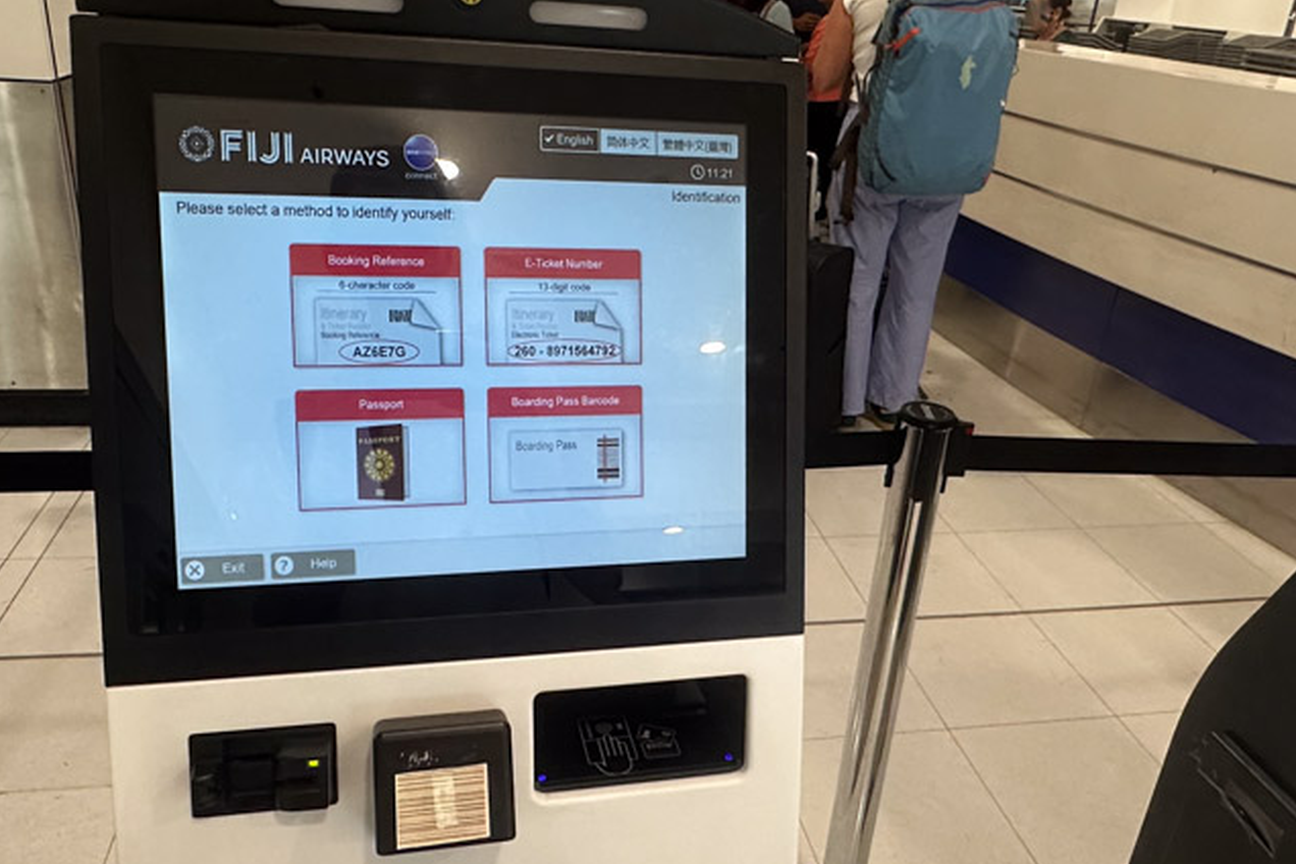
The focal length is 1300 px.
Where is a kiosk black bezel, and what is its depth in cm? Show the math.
Position in the image: (410, 604)
Opposite edges: (88, 296), (793, 433)
Apparent span = √((793 − 88)² + (433 − 296)²) = 718 px
Actual span ≈ 50.0 cm
Distance = focal length × actual span / apparent span = 1300 × 50.0 / 718 = 90.5 cm
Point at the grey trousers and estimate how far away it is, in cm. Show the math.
Position in the image: (893, 294)
Opposite edges: (862, 414), (909, 196)
Apparent span = √((909 − 862)² + (414 − 196)²) = 223 px
Actual span ≈ 52.7 cm
Distance = focal length × actual span / apparent span = 1300 × 52.7 / 223 = 307.2 cm
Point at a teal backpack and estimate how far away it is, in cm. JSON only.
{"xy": [936, 86], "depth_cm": 267.5}
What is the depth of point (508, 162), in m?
0.918
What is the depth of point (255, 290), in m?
0.892
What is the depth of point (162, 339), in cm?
87.7
